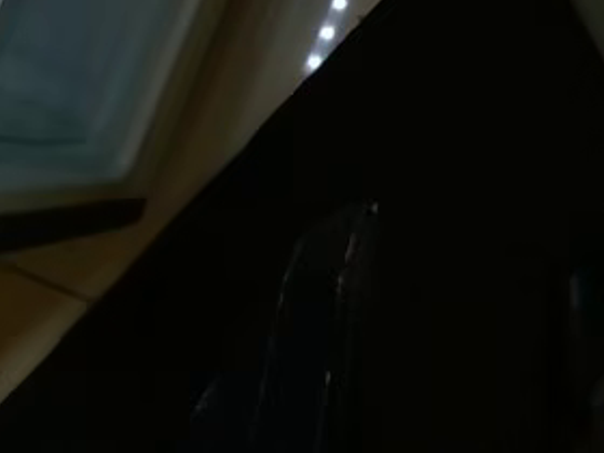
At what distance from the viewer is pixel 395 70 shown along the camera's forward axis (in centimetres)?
60.8

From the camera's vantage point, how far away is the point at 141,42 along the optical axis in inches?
21.17

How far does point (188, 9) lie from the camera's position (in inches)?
21.62

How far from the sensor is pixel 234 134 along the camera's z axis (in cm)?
63.0

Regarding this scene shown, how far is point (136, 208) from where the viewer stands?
1.981 ft

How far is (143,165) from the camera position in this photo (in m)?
0.584

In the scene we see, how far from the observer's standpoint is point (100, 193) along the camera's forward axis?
53.8 cm

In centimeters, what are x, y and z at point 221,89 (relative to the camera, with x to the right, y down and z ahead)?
(-5.7, -10.0, 62.9)

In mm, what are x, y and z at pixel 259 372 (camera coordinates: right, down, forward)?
(-3, 13, 78)

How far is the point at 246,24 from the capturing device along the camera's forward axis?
2.041 feet

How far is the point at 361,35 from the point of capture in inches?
23.95
